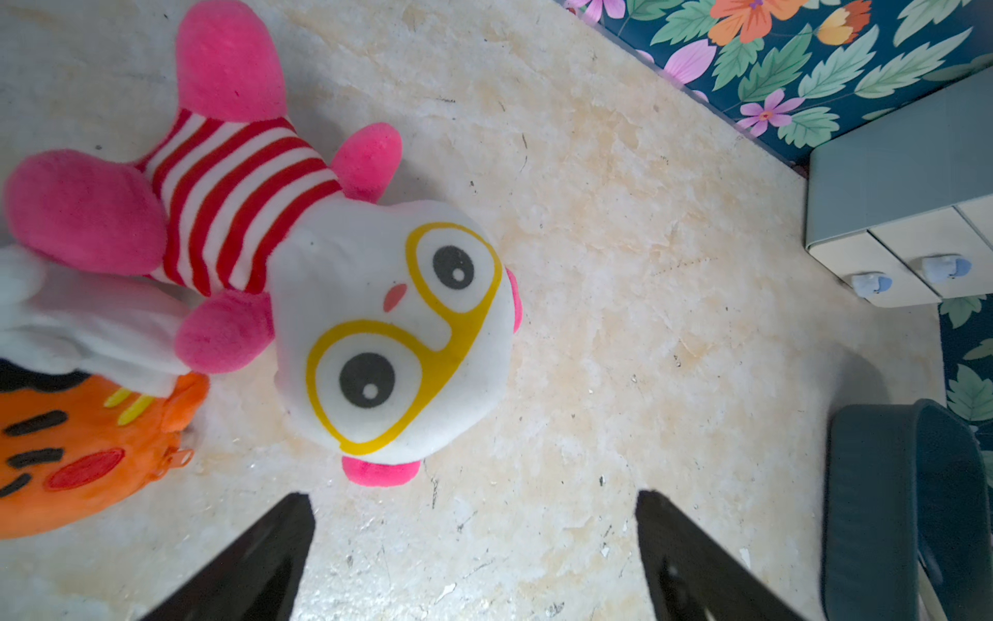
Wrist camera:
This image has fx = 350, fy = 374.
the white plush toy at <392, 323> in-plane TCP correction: Left by 0.035 metres / up by 0.024 metres
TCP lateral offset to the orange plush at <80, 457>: Left by 0.142 metres
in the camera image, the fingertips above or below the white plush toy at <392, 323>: Below
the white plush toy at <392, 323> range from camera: 0.135 metres
